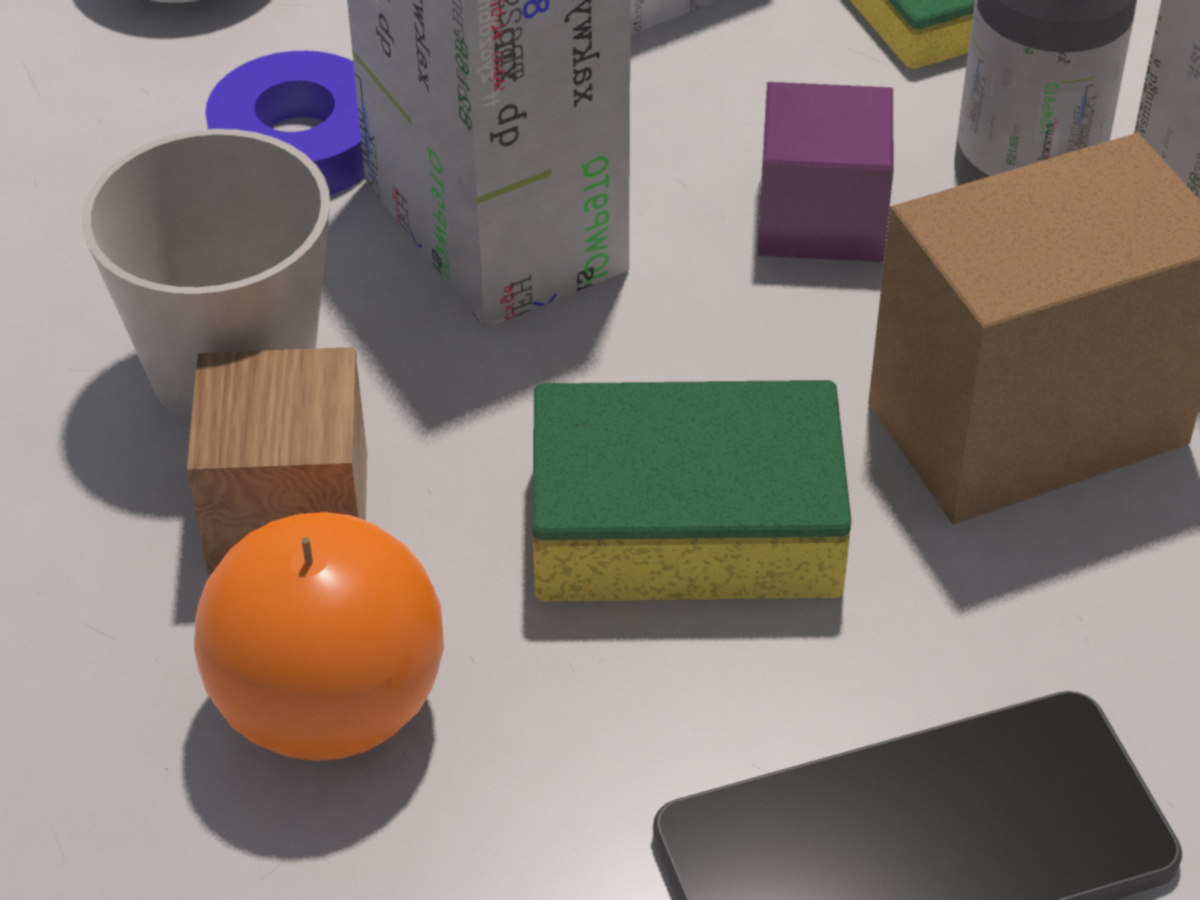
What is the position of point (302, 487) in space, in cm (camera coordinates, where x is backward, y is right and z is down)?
(-77.7, -9.7, 1.2)

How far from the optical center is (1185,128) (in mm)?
841

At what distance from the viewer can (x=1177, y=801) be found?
0.743m

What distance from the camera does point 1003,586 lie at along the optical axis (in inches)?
31.56

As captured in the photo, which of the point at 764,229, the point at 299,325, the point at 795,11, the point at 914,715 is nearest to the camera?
the point at 914,715

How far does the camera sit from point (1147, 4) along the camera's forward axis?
3.342 feet

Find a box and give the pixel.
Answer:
[1040, 326]

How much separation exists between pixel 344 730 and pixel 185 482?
0.507 ft

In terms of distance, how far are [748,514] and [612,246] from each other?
16.0cm

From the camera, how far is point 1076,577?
0.804 m

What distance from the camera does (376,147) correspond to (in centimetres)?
91.5

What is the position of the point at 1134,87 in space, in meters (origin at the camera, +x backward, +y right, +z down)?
(-0.981, 0.220, -0.149)

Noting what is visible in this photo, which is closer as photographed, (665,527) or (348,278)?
(665,527)

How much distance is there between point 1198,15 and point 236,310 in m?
0.341

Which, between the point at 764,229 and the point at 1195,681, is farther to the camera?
the point at 764,229

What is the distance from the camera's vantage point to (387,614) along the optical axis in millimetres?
715

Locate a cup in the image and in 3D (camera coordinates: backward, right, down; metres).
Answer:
[210, 238], at (-0.867, -0.142, -0.077)

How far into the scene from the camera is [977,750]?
2.448 ft

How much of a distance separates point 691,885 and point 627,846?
0.093 ft
